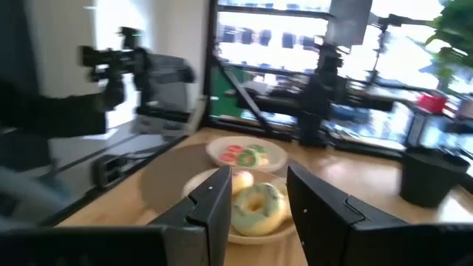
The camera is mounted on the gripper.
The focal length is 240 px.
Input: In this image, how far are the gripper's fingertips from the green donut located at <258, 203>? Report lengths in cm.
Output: Around 26.4 cm, I'd say.
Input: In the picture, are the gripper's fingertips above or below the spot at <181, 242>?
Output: In the picture, the gripper's fingertips are above the spot at <181, 242>.
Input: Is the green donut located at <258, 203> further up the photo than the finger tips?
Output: No.
